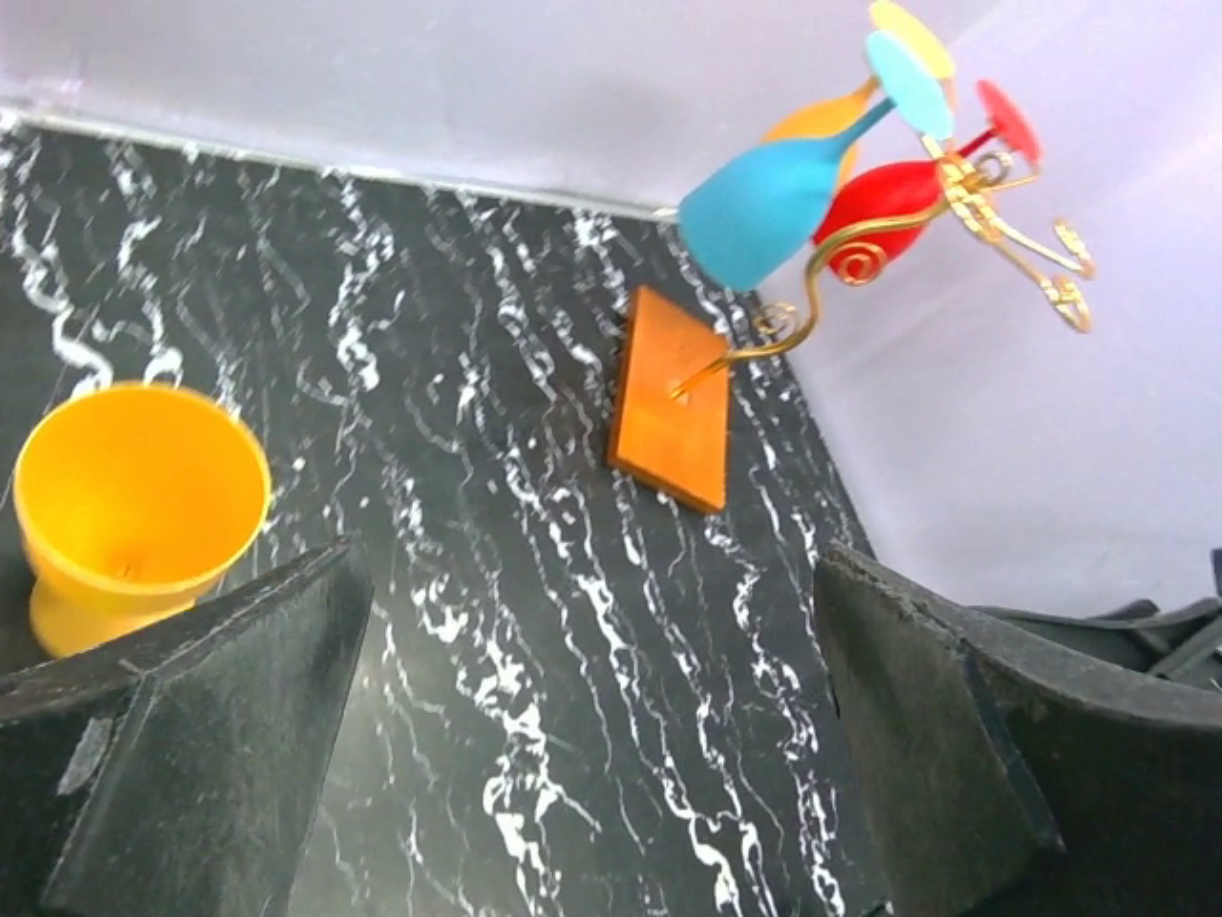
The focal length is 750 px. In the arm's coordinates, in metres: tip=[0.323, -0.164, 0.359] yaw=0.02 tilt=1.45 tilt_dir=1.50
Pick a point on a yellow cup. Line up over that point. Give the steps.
Yellow cup: at (142, 486)
Spot straight below the gripper: (206, 774)
Offset right in the picture ~ -0.075 m
Offset up in the picture ~ 0.104 m
Picture right, in the arm's axes = (cos(yaw), sin(yaw)) = (cos(0.02), sin(0.02)) = (1.000, 0.020)
Picture up, in the arm's axes = (-sin(yaw), cos(yaw)) = (-0.020, 1.000)
Move = offset right * picture right + offset up * picture up = -0.075 * (1.000, 0.020) + 0.104 * (-0.020, 1.000) = (-0.077, 0.102) m
Goal = tip + move = (0.323, -0.164) + (-0.077, 0.102) = (0.246, -0.062) m
Distance to move = sqrt((-0.077)**2 + 0.102**2) = 0.128 m
Lined up before moving (within 0.02 m)? 0.128 >= 0.02, so no
